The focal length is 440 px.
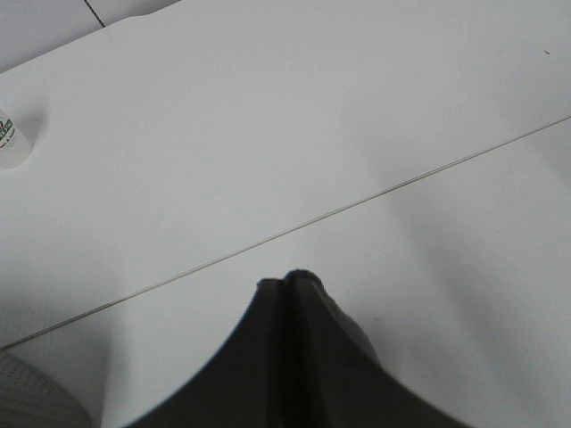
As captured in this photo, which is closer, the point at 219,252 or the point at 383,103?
the point at 219,252

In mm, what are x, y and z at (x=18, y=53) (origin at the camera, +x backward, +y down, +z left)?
(-897, -286, 536)

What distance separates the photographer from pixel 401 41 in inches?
24.15

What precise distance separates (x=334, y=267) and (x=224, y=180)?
0.193m

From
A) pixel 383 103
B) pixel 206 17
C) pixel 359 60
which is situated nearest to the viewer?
pixel 383 103

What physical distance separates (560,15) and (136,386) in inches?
25.83

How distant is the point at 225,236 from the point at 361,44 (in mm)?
342

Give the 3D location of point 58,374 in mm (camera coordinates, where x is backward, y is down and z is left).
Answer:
(-477, 193, 242)

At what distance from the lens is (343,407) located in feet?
0.206

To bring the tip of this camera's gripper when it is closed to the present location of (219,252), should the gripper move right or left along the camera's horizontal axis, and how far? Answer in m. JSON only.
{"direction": "left", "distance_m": 0.074}

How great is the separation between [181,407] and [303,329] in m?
0.033

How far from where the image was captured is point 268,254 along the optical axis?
1.591 feet

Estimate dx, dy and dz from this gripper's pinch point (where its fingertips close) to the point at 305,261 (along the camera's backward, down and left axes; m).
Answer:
(-0.346, 0.040, -0.023)

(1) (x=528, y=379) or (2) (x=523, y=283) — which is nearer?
(1) (x=528, y=379)

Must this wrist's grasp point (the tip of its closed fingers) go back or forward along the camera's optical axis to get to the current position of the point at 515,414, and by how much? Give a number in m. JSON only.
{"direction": "forward", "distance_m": 0.222}

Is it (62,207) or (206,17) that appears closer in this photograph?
(62,207)

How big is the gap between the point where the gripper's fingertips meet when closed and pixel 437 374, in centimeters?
30.8

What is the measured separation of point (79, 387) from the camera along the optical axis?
0.462 meters

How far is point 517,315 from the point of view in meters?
0.382

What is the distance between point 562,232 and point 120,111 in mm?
620

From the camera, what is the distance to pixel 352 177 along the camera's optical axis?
509 mm

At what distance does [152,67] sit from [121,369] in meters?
0.497

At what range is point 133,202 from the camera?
58.7cm

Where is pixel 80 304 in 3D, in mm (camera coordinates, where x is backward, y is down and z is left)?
(-520, 129, 238)

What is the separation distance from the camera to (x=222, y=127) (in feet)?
2.035

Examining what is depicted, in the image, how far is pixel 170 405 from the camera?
6.4cm

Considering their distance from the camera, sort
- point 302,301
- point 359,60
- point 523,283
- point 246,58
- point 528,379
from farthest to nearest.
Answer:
1. point 246,58
2. point 359,60
3. point 523,283
4. point 528,379
5. point 302,301
